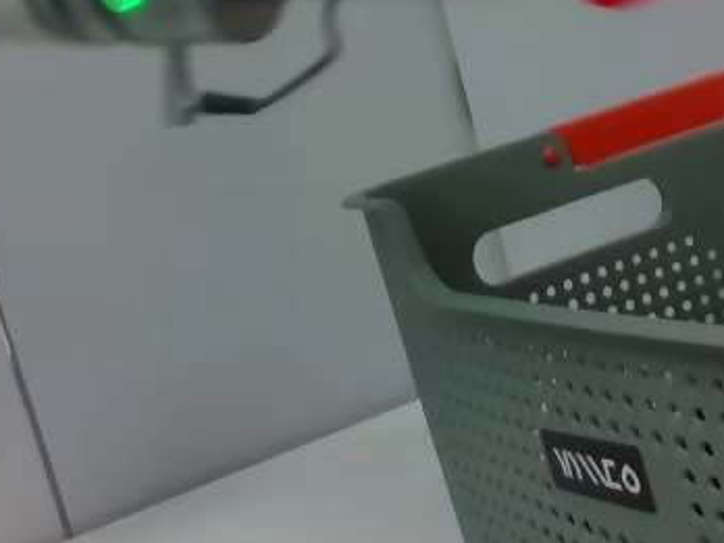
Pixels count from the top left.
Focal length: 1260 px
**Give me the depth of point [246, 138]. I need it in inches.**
35.3 inches

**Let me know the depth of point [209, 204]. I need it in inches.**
35.0 inches

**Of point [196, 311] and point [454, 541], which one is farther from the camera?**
Point [196, 311]

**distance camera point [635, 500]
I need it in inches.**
15.9 inches

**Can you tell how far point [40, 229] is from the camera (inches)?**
33.4 inches

